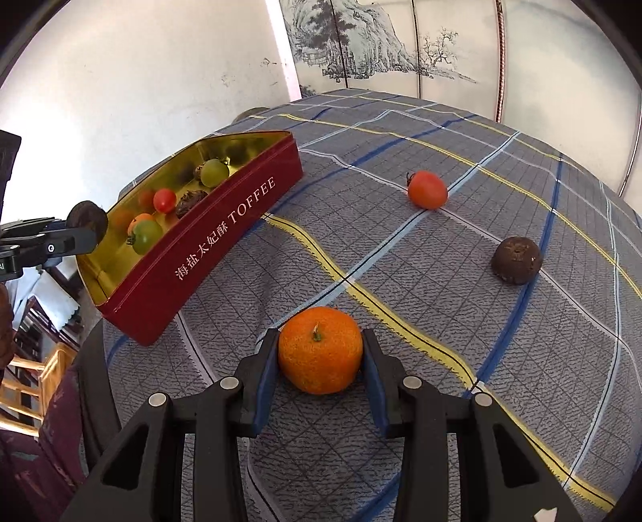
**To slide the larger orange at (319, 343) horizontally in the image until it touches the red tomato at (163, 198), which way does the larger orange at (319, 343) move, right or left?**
left

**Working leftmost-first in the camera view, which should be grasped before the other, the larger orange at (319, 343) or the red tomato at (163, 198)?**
the red tomato

